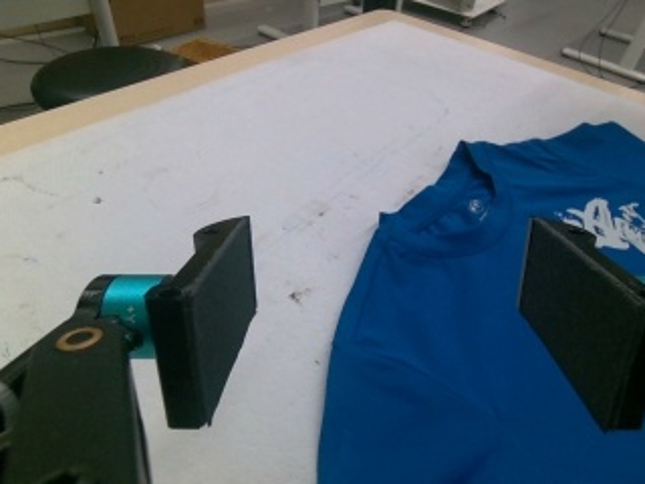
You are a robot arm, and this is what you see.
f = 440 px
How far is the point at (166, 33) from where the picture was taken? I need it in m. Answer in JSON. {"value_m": 2.069}
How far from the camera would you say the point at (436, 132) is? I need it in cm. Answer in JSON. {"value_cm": 40.6}
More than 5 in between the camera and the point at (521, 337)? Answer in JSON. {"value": true}
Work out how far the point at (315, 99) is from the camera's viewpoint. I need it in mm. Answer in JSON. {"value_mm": 434}
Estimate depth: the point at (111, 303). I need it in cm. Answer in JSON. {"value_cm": 8.4}
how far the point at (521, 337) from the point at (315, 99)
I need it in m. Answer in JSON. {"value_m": 0.301}
